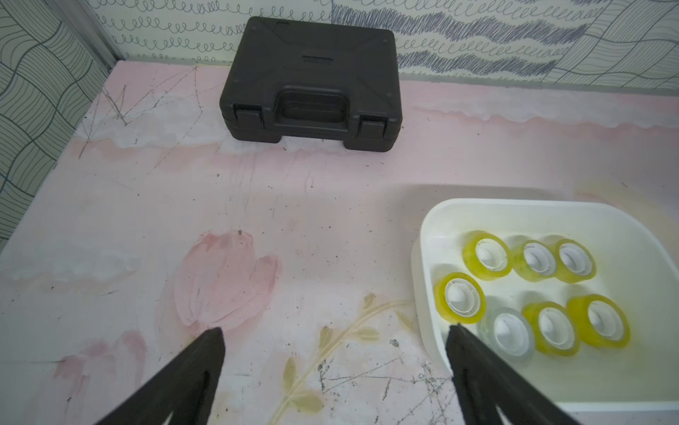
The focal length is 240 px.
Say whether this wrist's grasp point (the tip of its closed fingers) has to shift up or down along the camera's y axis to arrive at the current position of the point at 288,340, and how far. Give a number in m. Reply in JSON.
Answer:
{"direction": "down", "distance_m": 0.075}

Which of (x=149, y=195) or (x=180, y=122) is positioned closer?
(x=149, y=195)

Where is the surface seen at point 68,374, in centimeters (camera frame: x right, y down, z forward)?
(-24.6, 14.5, 21.9)

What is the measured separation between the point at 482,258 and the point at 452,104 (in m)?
0.246

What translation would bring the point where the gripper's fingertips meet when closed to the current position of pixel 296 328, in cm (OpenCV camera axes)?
(-4.0, 6.6, 14.9)

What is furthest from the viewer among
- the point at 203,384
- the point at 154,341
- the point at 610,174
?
the point at 610,174

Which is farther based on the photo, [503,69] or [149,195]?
[503,69]

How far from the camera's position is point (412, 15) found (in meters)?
0.370

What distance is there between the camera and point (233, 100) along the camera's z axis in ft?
0.953

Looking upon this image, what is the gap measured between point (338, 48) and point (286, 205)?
22.6cm

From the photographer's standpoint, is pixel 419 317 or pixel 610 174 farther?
pixel 610 174

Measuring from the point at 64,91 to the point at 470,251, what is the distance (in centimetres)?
62.6

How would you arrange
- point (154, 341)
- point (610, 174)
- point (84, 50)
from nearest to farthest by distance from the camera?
point (154, 341)
point (610, 174)
point (84, 50)

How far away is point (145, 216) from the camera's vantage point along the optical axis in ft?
0.948

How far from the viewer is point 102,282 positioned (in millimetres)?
254

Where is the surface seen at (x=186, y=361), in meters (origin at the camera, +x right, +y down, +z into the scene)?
(-0.047, 0.046, 0.075)

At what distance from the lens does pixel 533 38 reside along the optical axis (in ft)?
1.298

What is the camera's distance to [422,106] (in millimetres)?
394

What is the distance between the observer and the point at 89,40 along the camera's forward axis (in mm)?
394

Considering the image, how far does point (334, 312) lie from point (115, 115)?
41.1cm

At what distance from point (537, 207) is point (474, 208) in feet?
0.221

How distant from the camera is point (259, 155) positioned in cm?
33.6

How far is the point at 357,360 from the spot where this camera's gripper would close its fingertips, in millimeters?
168

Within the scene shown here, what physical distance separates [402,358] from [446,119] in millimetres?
330

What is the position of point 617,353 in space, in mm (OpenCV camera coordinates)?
(294, 143, 248)

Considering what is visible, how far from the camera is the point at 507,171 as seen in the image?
345mm

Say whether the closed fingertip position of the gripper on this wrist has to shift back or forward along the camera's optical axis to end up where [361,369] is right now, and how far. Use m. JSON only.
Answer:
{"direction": "forward", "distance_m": 0.137}
